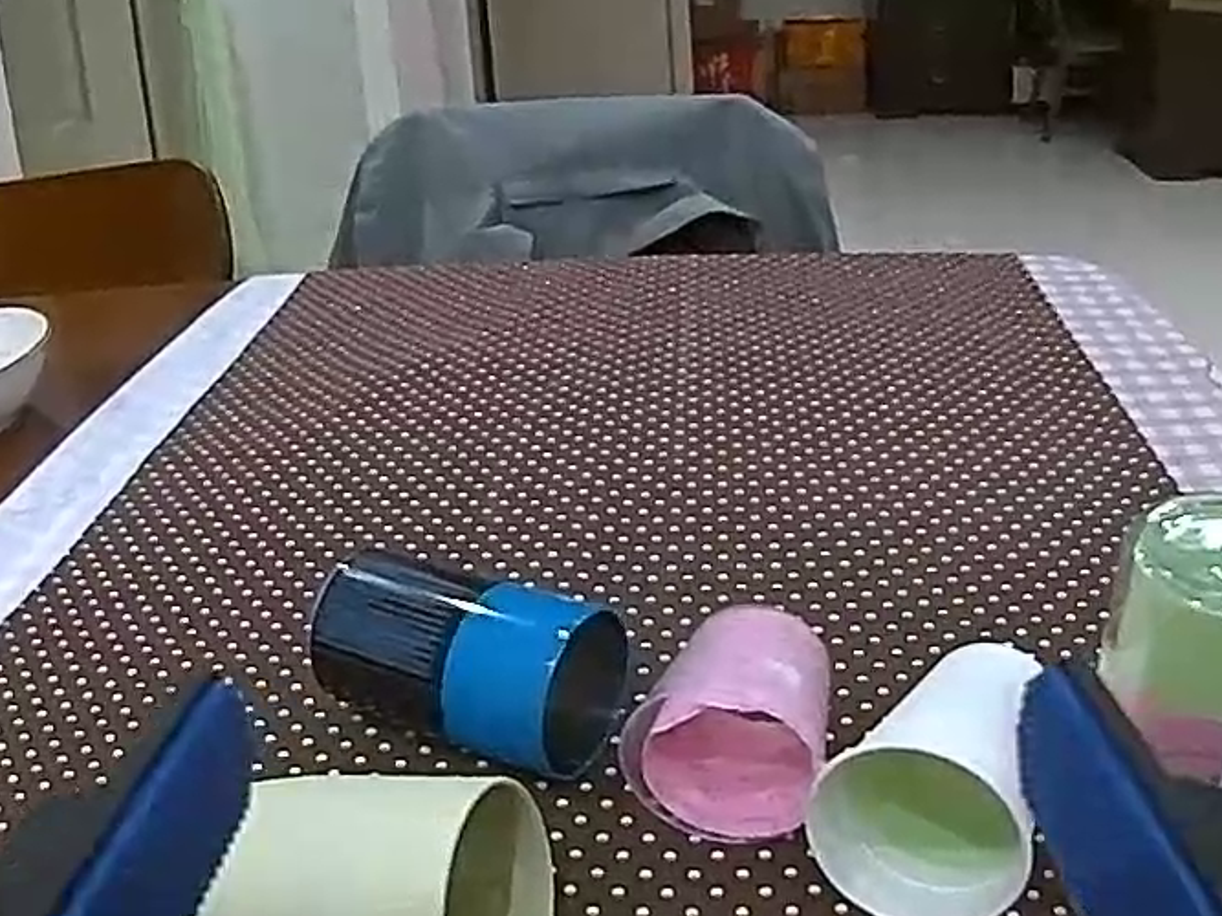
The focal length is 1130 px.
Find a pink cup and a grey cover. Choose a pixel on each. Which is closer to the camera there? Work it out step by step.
Pink cup: pixel (735, 746), depth ≈ 36.6 cm
Grey cover: pixel (585, 193), depth ≈ 115.7 cm
Comparison: 36.6 < 115.7
Closer to the camera: pink cup
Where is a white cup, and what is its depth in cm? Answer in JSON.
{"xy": [937, 810], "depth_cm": 34.5}
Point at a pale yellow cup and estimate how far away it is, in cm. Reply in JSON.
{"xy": [374, 907], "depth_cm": 26.5}
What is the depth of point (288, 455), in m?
0.651
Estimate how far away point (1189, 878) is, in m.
0.077
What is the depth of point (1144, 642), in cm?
27.9
